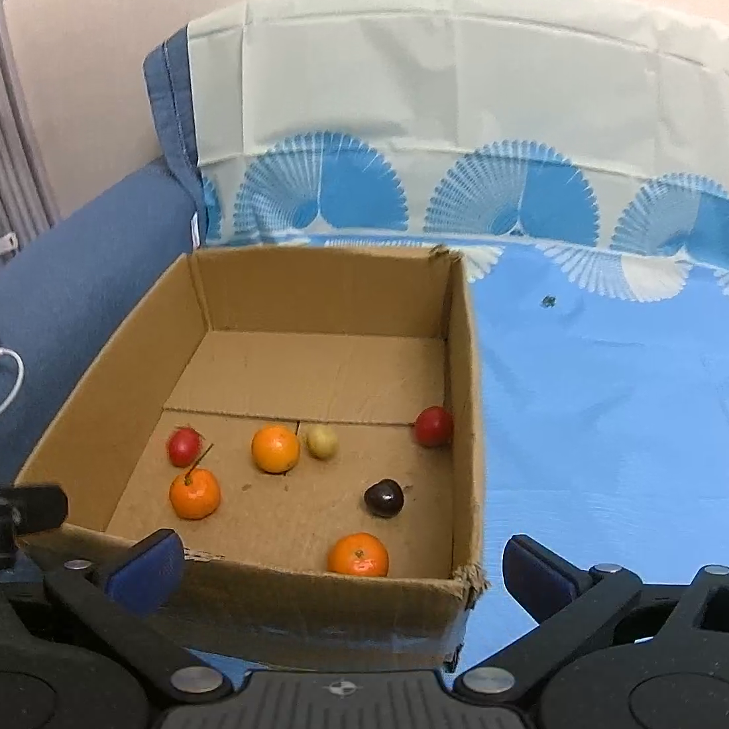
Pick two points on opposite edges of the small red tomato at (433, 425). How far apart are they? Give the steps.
Physical size ≈ 3.3 cm
Endpoints: (433, 406), (433, 447)
Size in pixels = 447 - 406 = 41 px
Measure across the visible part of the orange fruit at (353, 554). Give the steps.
Physical size ≈ 3.8 cm
Endpoints: (328, 554), (388, 554)
Size in pixels = 388 - 328 = 60 px
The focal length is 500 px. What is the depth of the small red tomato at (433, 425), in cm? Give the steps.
Distance from the camera = focal length · physical size / size in pixels = 500 · 3.3 / 41 = 40.2 cm
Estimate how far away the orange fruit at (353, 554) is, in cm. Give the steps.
Distance from the camera = focal length · physical size / size in pixels = 500 · 3.8 / 60 = 31.7 cm
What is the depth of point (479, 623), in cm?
32.4
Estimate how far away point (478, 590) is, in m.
0.214
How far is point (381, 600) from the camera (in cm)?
22.6
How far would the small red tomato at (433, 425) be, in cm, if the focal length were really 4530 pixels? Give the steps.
Distance from the camera = focal length · physical size / size in pixels = 4530 · 3.3 / 41 = 364.6 cm
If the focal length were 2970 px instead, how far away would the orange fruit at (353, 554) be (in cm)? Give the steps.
Distance from the camera = focal length · physical size / size in pixels = 2970 · 3.8 / 60 = 188.1 cm
